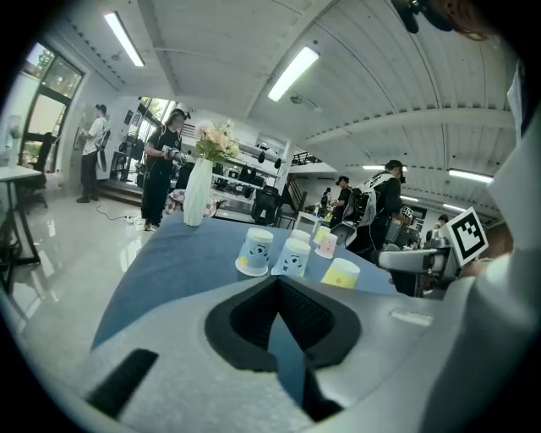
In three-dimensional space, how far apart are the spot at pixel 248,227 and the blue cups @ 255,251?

Approximately 32.1 centimetres

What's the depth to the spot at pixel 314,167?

Approximately 549.3 centimetres

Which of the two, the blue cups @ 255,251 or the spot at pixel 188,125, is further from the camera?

The spot at pixel 188,125

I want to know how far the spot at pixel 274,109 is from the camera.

Approximately 251.0 centimetres

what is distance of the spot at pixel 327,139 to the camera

Approximately 291.0 centimetres

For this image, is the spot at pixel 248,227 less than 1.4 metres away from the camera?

Yes

